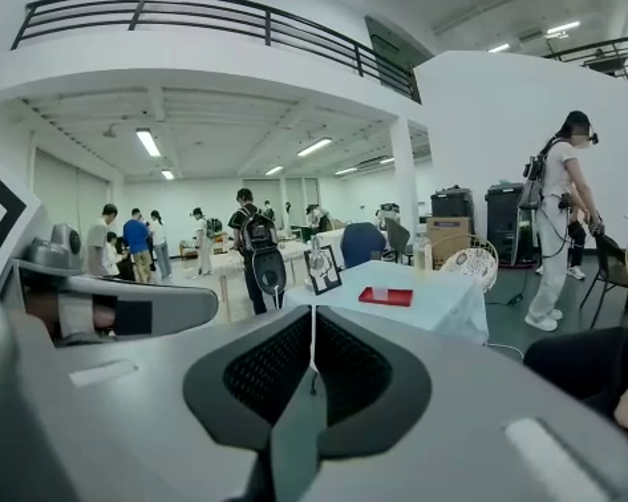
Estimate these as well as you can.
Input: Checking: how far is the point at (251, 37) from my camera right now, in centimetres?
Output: 143.0 centimetres
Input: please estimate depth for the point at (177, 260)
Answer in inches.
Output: 207.8 inches
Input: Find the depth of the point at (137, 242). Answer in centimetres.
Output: 363.0 centimetres
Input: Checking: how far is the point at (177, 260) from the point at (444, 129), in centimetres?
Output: 715.6 centimetres
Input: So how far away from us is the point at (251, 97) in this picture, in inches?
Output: 84.0 inches
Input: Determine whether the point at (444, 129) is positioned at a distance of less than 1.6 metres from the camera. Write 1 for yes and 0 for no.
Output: 0
